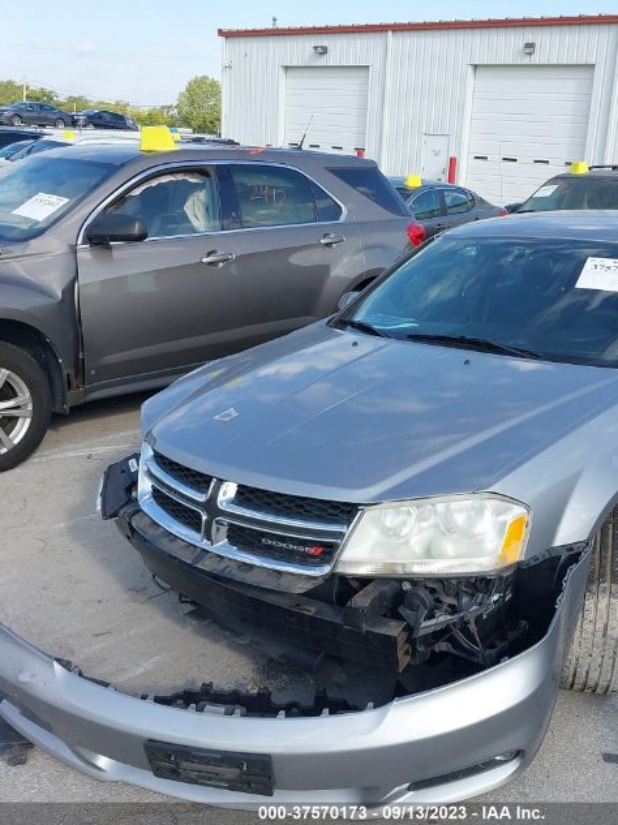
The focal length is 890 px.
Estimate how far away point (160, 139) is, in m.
5.902
